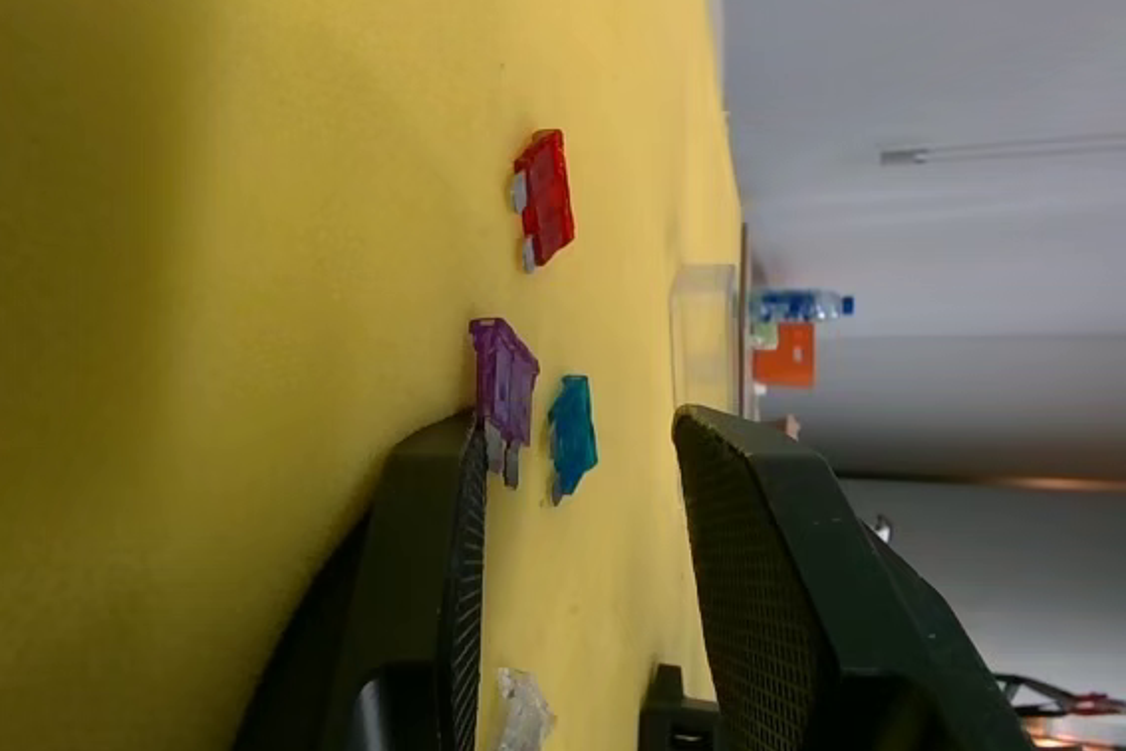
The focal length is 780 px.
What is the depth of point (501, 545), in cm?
11.2
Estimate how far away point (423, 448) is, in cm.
8.3
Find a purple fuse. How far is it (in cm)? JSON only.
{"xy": [503, 382], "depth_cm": 10.5}
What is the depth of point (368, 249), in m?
0.08
